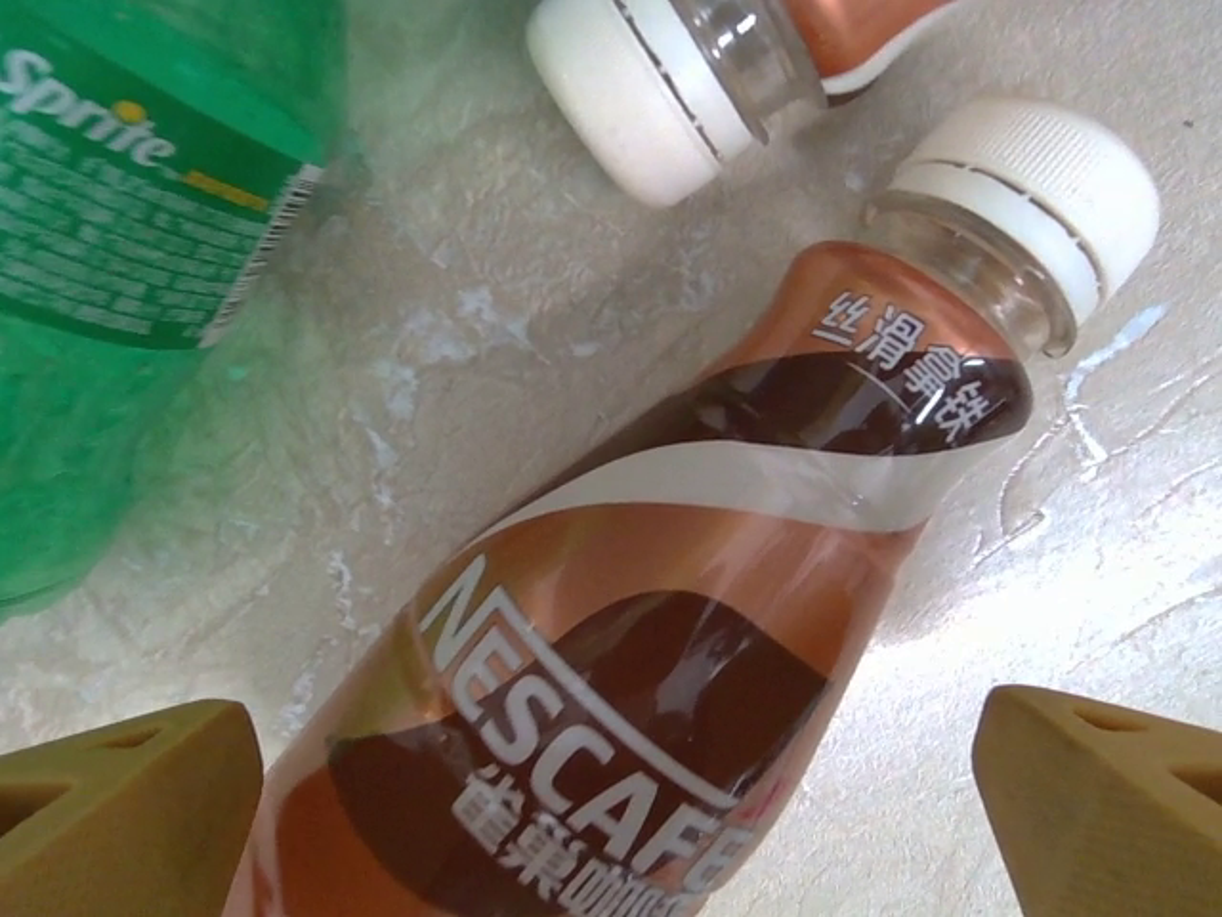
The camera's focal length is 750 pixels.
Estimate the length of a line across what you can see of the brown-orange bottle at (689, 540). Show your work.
Physical span ≈ 4.2 cm
Opposite edges: (588, 458), (851, 673)
Span in the image = √((851 − 588)² + (673 − 458)²) = 340 px
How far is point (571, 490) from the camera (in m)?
0.09
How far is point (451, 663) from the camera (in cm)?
8.6
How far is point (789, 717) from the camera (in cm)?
8.5
